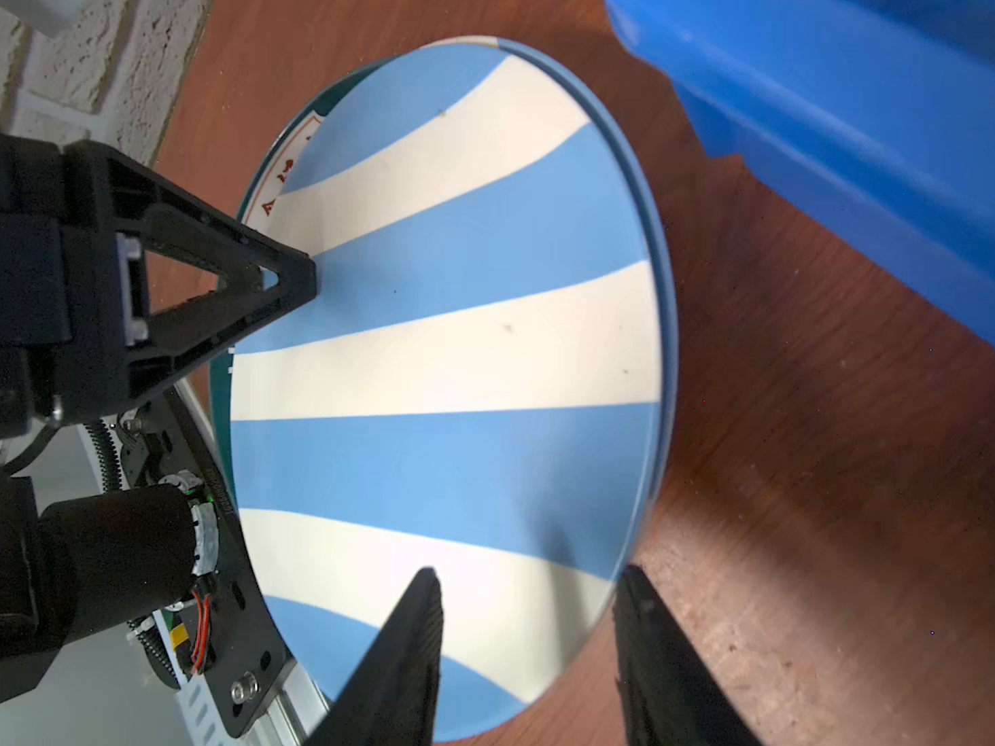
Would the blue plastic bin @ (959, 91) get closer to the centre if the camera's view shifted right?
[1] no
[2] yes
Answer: [2]
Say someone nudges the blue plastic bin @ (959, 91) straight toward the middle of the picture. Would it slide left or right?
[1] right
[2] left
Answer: [2]
